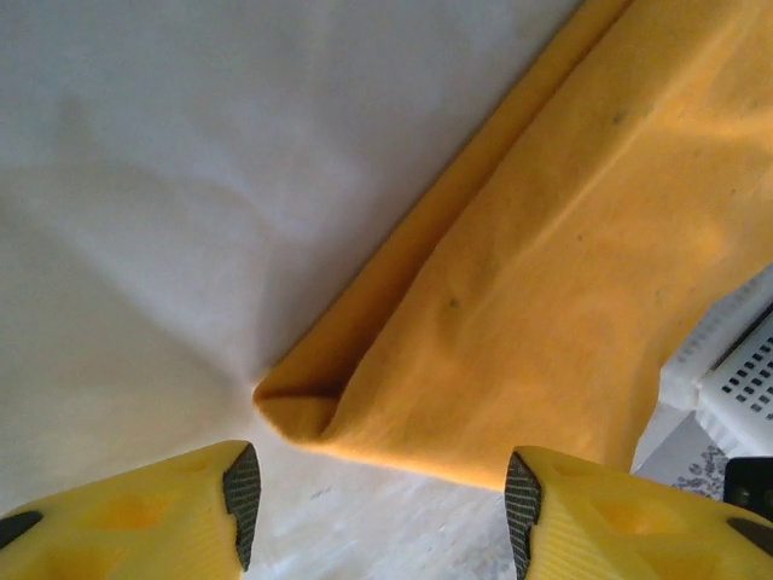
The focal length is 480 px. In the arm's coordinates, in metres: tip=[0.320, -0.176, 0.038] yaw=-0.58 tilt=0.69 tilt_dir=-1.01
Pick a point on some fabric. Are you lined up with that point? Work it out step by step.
Fabric: pixel (516, 317)
Where the gripper would land if lowered straight down: (362, 442)
Error right in the image ≈ 0.054 m
Error up in the image ≈ 0.000 m
Image right, in the arm's axes = (cos(yaw), sin(yaw)) = (cos(-0.58), sin(-0.58)) = (0.836, -0.548)
Image up, in the arm's axes = (-sin(yaw), cos(yaw)) = (0.548, 0.836)
Move = error right × image right + error up × image up = 0.054 × (0.836, -0.548) + 0.000 × (0.548, 0.836) = (0.045, -0.030) m
New position = tip + move = (0.320, -0.176) + (0.045, -0.030) = (0.365, -0.206) m
Length of the move = √(0.045² + (-0.030)²) = 0.054 m
Lined up (within 0.02 m)? 0.054 ≥ 0.02, so no
